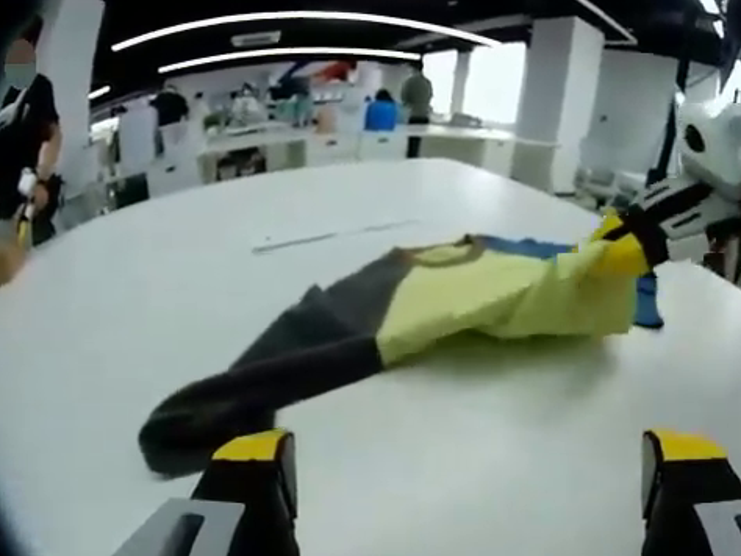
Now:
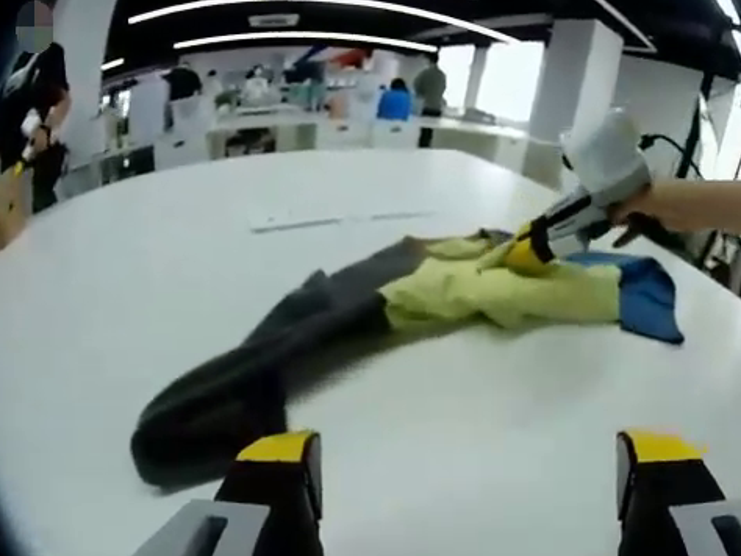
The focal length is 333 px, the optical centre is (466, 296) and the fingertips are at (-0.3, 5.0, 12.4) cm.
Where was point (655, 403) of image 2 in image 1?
[652, 396]
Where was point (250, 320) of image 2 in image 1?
[252, 336]
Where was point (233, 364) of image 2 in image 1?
[234, 376]
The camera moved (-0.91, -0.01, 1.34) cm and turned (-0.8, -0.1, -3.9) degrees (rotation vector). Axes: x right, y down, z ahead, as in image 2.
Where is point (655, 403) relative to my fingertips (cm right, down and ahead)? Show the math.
Match in image 1: (652, 396)
Lens distortion: too large to triangulate
Estimated depth ~ 23.9 cm
Right of the camera ~ 16.1 cm
Down from the camera ~ 9.2 cm
From the fingertips = (right, down, depth) - fingertips = (16.1, 9.2, 23.9) - (-0.3, 5.0, 12.4) = (16.4, 4.2, 11.5) cm
Would the fingertips close on that exact spot? no
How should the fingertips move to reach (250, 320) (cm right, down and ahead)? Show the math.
Match in image 1: (252, 336)
Lens distortion: too large to triangulate
Estimated depth ~ 23.7 cm
Right of the camera ~ -18.2 cm
Down from the camera ~ 2.1 cm
From the fingertips = (right, down, depth) - fingertips = (-18.2, 2.1, 23.7) - (-0.3, 5.0, 12.4) = (-17.9, -2.9, 11.3) cm
Would the fingertips close on that exact spot? no
